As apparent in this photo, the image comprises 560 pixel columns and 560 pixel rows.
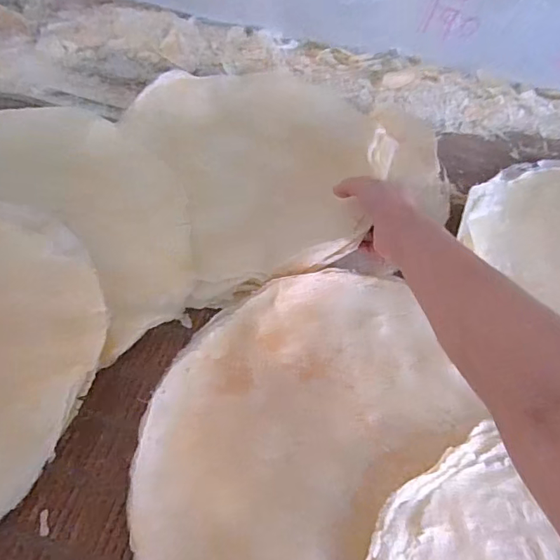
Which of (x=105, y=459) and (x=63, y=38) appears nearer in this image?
(x=105, y=459)

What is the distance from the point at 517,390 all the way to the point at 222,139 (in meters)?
0.45

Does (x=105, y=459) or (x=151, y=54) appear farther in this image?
(x=151, y=54)

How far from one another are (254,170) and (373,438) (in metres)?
0.33

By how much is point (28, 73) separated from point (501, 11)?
630 millimetres

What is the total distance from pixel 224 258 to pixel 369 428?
0.23m

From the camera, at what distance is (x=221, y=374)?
1.452ft

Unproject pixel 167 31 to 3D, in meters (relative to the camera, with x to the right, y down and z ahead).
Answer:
(-0.166, -0.366, 0.721)

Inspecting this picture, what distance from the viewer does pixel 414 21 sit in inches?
26.13

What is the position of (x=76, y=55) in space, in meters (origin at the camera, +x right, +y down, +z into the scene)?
(-0.287, -0.317, 0.690)

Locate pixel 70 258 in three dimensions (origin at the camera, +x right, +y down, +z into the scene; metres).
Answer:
(-0.214, -0.022, 0.499)

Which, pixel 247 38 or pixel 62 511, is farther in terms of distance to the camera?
pixel 247 38

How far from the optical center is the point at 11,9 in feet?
2.37

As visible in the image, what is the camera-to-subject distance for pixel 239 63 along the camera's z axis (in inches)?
27.81

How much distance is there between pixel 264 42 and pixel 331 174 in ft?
0.90

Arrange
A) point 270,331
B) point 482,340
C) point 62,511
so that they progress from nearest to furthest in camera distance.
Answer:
point 482,340
point 62,511
point 270,331

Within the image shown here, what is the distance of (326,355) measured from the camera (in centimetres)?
45.9

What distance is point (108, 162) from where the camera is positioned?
1.829 ft

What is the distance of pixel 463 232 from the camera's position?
20.70 inches

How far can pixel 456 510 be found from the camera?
0.39m

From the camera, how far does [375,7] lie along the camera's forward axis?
668 mm

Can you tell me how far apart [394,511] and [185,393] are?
0.639ft

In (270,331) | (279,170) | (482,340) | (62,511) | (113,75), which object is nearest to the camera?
(482,340)
